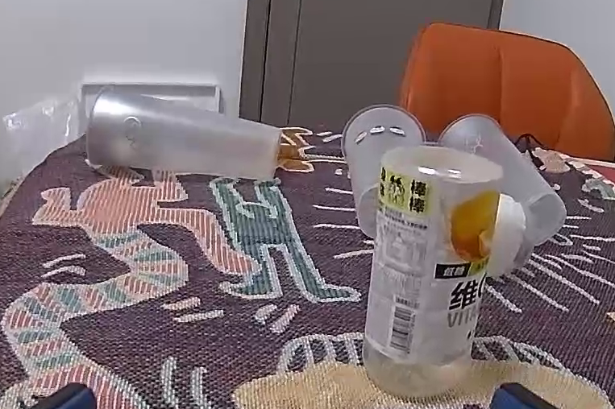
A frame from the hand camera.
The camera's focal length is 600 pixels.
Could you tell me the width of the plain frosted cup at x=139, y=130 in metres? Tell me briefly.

Just about 0.068 m.

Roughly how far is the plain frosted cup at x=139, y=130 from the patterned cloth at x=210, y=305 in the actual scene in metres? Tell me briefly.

0.246 m or so.

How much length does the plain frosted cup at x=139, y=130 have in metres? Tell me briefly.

My estimate is 0.186 m.

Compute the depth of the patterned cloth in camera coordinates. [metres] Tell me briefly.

Depth: 0.382 m.

